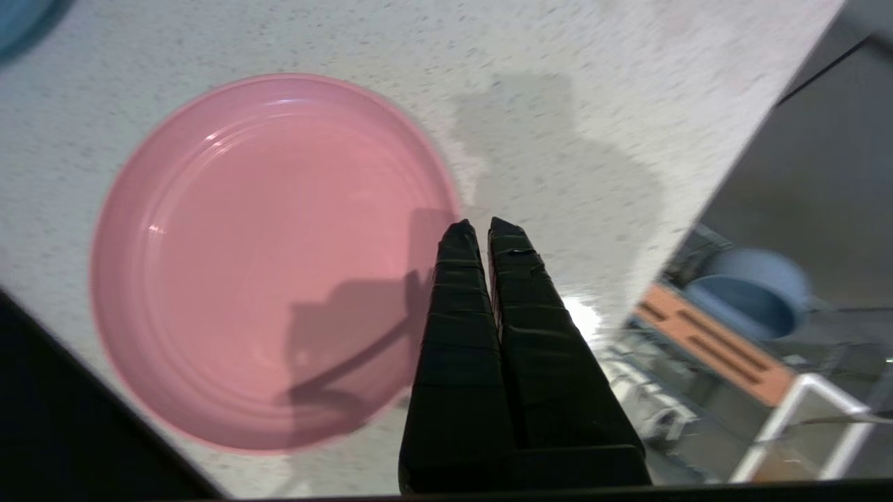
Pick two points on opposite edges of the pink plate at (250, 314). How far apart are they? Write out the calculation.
Actual size ~ 21.0 cm
Endpoints: (216, 444), (315, 77)
Size in the image = sqrt((315 - 216)**2 + (444 - 77)**2) = 380 px
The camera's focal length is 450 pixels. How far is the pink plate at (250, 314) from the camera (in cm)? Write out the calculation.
Depth = focal length * actual size / size in the image = 450 * 21.0 / 380 = 24.9 cm
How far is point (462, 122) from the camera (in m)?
0.276
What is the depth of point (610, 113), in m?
0.272
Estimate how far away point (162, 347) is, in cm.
24.9
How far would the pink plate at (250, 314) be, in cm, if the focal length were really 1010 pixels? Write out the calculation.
Depth = focal length * actual size / size in the image = 1010 * 21.0 / 380 = 55.8 cm
